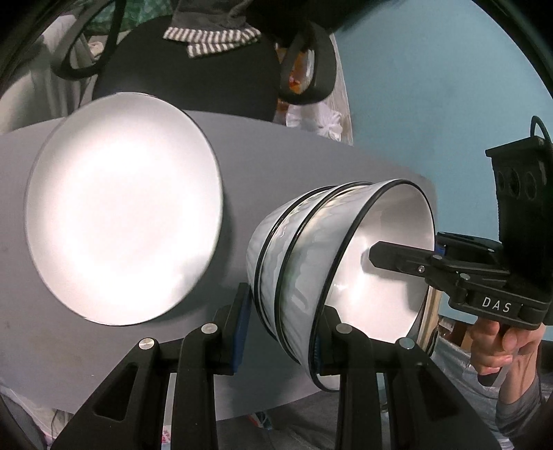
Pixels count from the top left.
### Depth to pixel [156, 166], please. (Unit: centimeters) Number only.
15.7

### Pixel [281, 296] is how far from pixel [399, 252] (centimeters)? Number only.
8.6

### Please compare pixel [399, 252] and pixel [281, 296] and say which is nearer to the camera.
pixel [281, 296]

